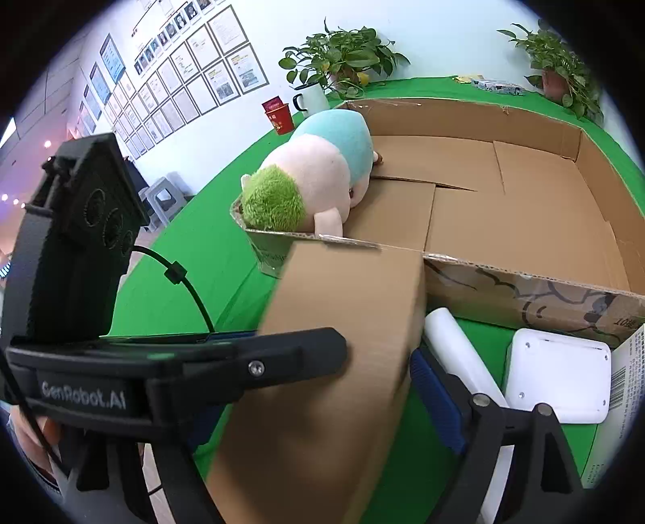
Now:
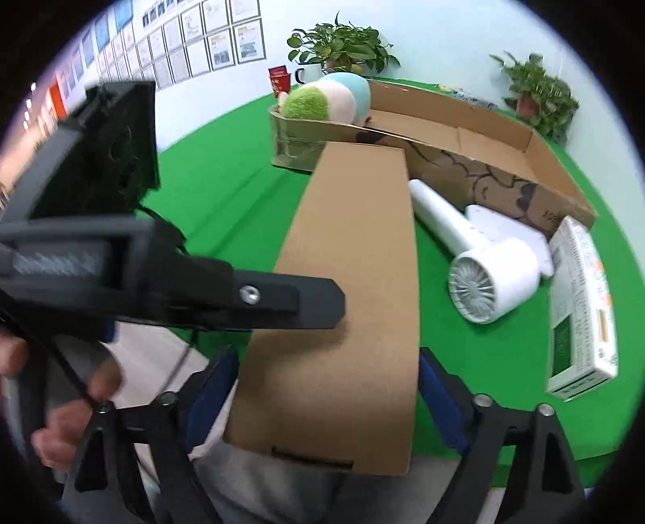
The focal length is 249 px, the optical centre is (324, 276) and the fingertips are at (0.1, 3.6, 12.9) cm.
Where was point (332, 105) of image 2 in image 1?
[306, 187]
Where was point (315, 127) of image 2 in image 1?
[282, 239]
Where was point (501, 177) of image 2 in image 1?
[568, 293]
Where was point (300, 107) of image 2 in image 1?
[259, 210]
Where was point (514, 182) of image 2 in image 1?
[587, 297]
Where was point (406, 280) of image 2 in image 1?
out of view
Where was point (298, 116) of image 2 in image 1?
[260, 224]
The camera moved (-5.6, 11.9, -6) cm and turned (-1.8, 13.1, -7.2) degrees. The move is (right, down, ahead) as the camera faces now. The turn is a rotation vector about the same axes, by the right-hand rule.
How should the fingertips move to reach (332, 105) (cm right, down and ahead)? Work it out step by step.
In image 1: (306, 187)
Lens distortion: large, but it mostly cancels out here
Without the rotation = (306, 187) rotated by (1.8, -13.1, 7.2) degrees = (259, 169)
Parallax in x = 259 - 332 = -73 px
Pixels from centre = 259 - 324 = -65 px
Depth = (focal length * move right - pixels from centre * move ahead) / parallax = (249 * (-5.6) - (-65) * (-6)) / (-73) = (-1394.4 - 390) / (-73) = -1784.4 / (-73) = 24.4 cm
Right of the camera: about 1.0 cm
Down from the camera: about -20.5 cm
Offset = (right, down, depth) - fingertips = (1.0, -20.5, 24.4) - (0.1, 3.6, 12.9) = (0.9, -24.1, 11.5) cm
Would the fingertips close on that exact spot? no
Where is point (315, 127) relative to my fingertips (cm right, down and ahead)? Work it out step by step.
In image 1: (282, 239)
Lens distortion: too large to triangulate
Estimated depth: about 22.4 cm
Right of the camera: about -0.9 cm
Down from the camera: about -15.6 cm
Offset = (right, down, depth) - fingertips = (-0.9, -15.6, 22.4) - (0.1, 3.6, 12.9) = (-1.0, -19.2, 9.5) cm
Would the fingertips close on that exact spot? no
